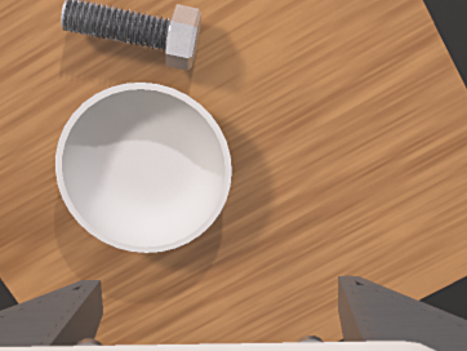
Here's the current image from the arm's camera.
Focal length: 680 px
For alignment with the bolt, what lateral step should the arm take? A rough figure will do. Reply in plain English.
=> Looks like 0.05 metres left.
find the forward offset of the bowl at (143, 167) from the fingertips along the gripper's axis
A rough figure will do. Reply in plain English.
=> 0.18 metres forward.
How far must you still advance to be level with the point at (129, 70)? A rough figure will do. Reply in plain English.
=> I'd say 0.19 metres.
